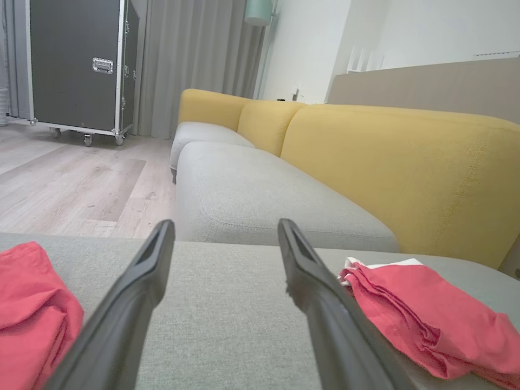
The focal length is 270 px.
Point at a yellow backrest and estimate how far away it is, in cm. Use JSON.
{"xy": [442, 171], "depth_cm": 65.9}
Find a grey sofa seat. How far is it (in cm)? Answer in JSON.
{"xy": [242, 190], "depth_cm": 72.1}
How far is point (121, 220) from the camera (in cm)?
118.8
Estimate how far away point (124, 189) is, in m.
1.53
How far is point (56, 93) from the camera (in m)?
2.11
